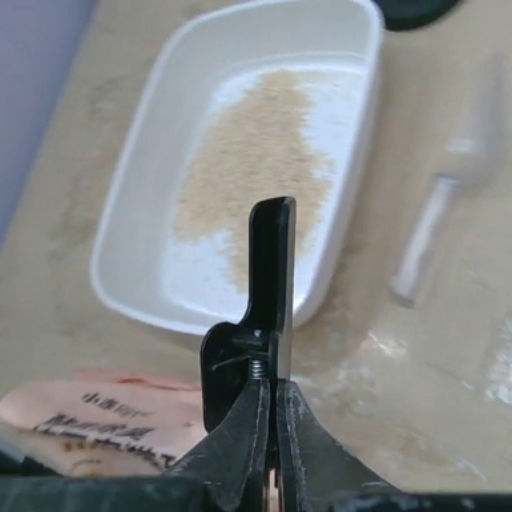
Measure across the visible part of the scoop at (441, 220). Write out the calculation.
Physical span ~ 20.5 cm
Edges: (403, 302), (503, 90)
Span in pixels = sqrt((503 - 403)**2 + (302 - 90)**2) = 234 px
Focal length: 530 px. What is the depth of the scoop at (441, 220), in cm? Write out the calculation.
Depth = focal length * physical span / span in pixels = 530 * 20.5 / 234 = 46.4 cm
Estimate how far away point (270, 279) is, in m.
0.158
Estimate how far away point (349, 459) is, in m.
0.089
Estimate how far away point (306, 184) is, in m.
0.560
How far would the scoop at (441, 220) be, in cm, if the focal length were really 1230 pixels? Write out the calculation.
Depth = focal length * physical span / span in pixels = 1230 * 20.5 / 234 = 107.8 cm
